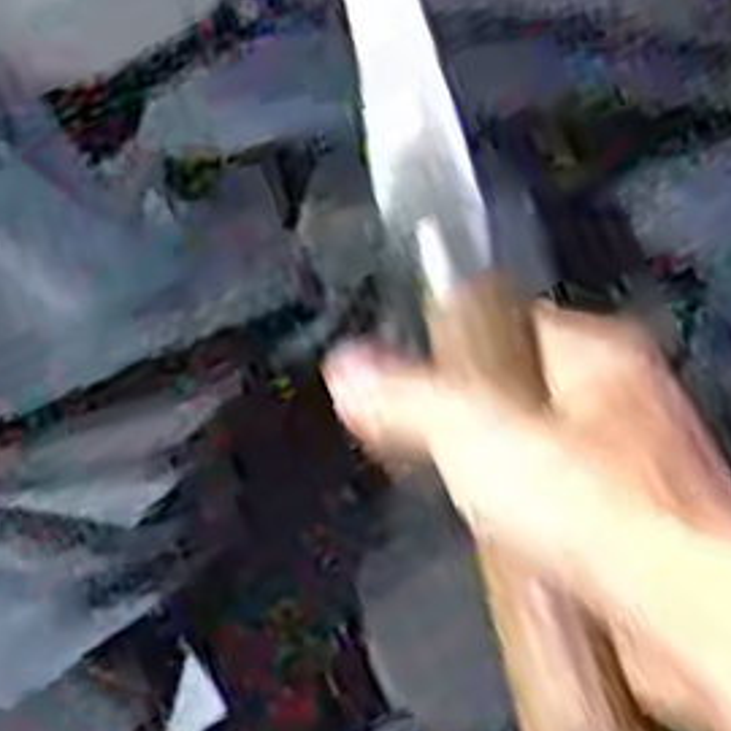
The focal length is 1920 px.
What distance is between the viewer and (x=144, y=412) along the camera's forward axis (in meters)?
0.574

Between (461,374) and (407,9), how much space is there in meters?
0.106

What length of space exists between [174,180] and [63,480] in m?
0.135

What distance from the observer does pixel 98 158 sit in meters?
0.656

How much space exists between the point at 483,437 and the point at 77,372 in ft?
0.525

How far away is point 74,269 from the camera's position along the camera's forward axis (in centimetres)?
60.3

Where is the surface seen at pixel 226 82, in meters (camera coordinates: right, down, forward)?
(-0.050, -0.101, 0.685)

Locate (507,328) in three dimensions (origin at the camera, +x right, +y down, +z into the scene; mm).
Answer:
(38, -10, 511)

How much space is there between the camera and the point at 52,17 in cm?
73.1

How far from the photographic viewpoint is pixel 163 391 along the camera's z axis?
581mm

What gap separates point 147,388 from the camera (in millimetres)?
580

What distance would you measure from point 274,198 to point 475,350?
0.156 meters

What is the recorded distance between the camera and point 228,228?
62.7cm

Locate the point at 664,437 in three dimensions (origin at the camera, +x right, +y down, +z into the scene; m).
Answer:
(0.072, 0.017, 0.462)

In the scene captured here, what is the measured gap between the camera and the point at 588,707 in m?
0.473

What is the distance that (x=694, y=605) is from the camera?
0.423 m
